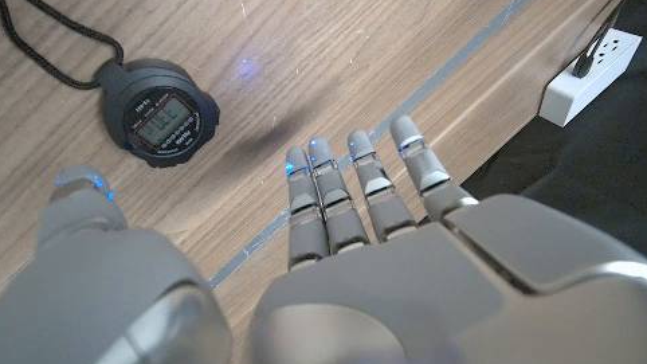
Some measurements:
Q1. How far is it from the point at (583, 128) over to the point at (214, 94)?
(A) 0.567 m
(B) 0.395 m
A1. A

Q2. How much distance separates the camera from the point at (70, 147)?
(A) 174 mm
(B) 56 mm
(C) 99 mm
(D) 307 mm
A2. A

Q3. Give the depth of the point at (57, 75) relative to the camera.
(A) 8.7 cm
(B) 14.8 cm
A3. B

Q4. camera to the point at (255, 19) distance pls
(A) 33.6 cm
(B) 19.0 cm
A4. B

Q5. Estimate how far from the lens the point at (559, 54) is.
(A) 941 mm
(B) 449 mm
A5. B

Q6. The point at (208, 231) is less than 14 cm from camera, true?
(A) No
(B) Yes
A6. A

